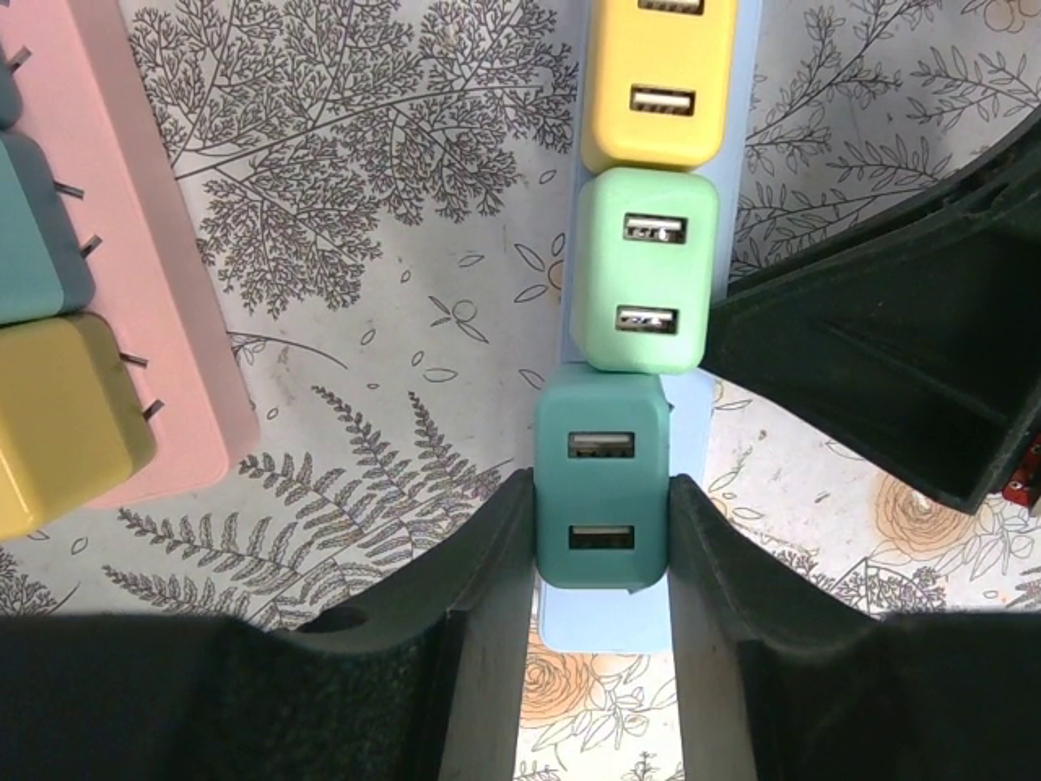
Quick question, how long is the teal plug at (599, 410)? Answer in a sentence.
It measures roughly 4.1 centimeters.
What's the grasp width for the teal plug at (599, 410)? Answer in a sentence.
It's about 2.4 centimeters across.
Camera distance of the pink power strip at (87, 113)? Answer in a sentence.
I'd say 16.1 centimeters.
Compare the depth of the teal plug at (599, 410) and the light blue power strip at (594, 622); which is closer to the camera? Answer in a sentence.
The closer one is the teal plug.
